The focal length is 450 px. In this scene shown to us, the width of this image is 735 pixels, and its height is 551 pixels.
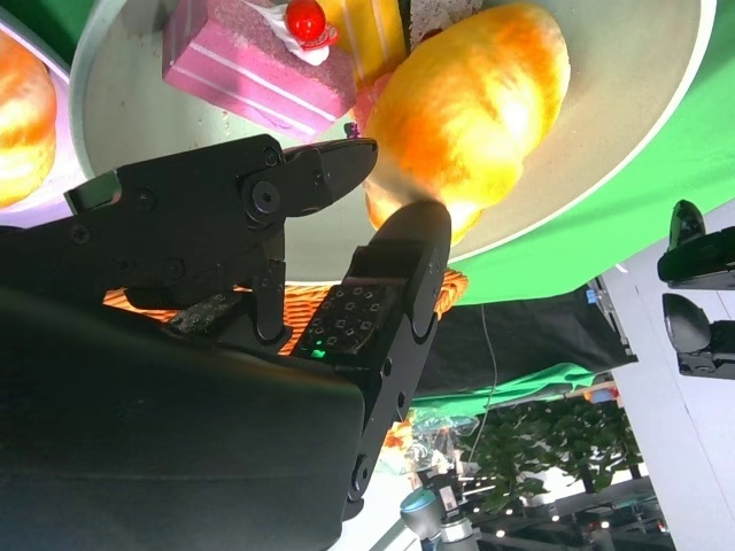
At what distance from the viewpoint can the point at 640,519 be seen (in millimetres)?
4324

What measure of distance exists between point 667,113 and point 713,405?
207.1cm

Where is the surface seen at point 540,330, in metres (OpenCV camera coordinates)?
(0.350, 0.116, 0.934)

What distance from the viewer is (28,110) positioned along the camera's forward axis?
16.8 centimetres

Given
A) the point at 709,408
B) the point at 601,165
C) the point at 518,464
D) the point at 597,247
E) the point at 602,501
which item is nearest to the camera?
the point at 601,165

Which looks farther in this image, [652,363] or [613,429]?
[613,429]

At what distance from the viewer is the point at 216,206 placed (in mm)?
105

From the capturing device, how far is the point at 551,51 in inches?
5.98

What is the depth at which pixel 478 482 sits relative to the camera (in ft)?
10.554

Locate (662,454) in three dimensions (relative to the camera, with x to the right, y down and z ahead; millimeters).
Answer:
(1258, 782, 1923)

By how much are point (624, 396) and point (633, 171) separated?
2.045 m

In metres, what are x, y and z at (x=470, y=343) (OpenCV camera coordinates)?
(0.195, 0.139, 0.899)

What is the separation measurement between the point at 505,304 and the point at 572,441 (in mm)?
2819

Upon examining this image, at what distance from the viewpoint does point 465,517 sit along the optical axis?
96.1cm

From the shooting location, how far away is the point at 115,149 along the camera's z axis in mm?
152

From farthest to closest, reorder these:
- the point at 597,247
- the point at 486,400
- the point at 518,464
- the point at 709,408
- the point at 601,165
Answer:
the point at 518,464 → the point at 709,408 → the point at 486,400 → the point at 597,247 → the point at 601,165

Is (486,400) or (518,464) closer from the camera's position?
(486,400)

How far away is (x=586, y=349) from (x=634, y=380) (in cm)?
134.5

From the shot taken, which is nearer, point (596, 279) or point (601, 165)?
point (601, 165)

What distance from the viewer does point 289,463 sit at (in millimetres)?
86

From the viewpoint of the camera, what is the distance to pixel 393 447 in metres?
0.847

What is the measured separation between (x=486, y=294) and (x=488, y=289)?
0.047ft

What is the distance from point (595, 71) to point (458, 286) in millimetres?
164
